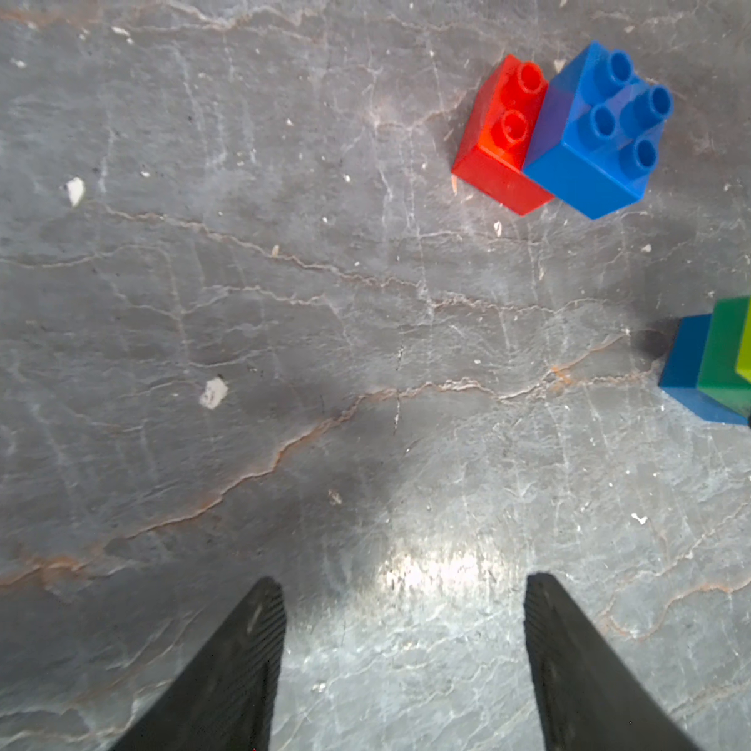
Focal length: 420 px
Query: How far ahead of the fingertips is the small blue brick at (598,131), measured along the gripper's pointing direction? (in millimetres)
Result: 64 millimetres
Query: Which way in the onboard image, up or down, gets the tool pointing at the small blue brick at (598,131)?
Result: up
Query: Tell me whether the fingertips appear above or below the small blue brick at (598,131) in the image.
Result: below
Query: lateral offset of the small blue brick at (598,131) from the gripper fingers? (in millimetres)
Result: right 53 millimetres
